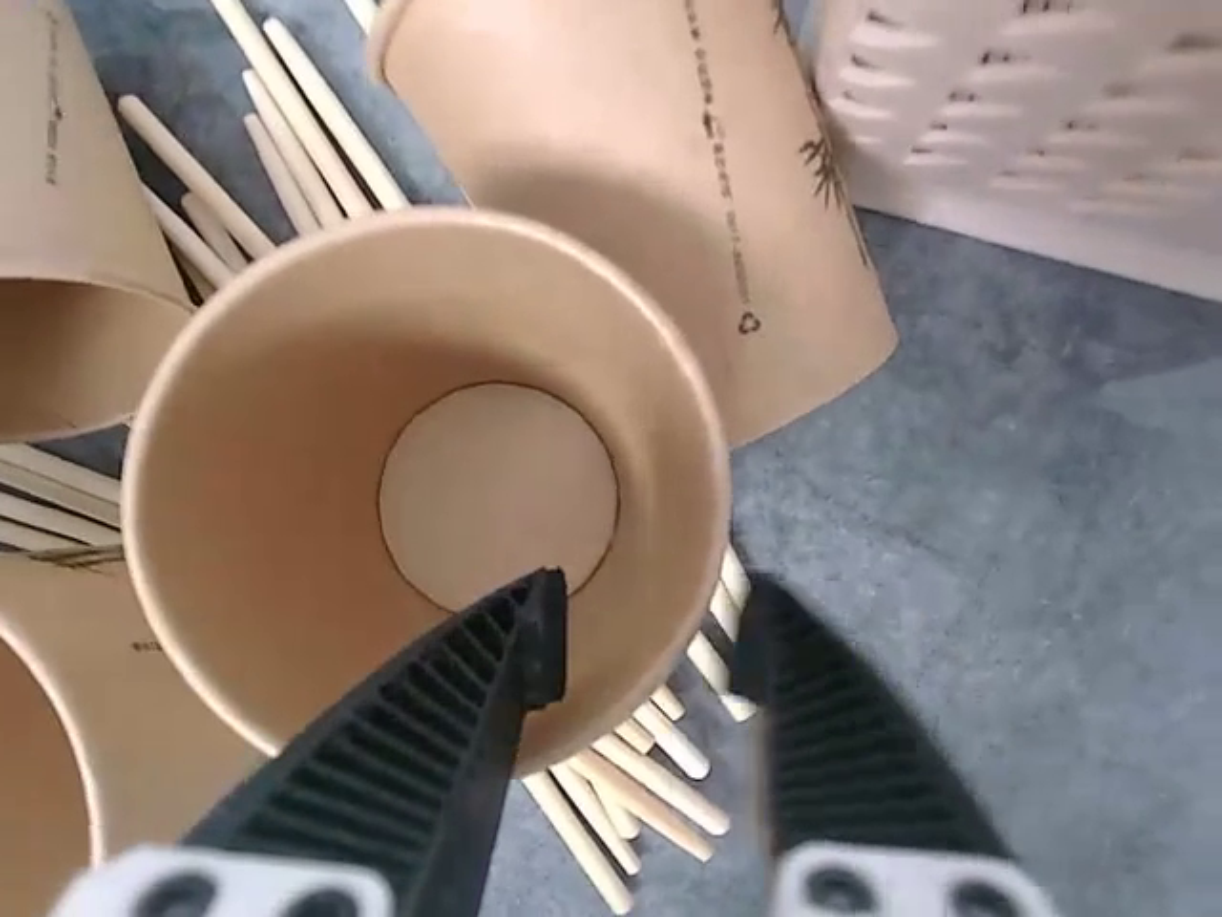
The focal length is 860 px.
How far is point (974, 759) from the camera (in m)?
0.198
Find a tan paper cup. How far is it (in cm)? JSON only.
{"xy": [430, 405], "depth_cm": 19.8}
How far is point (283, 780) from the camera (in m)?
0.086
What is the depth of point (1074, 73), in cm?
11.4
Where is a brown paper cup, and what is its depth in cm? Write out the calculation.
Pixel: (90, 377)
Edge pixels: (93, 73), (93, 426)
Apparent size = 426 − 73 = 353 px
True size ≈ 8.0 cm
Distance from the camera = focal length × true size ÷ apparent size = 860 × 8.0 ÷ 353 = 19.5 cm
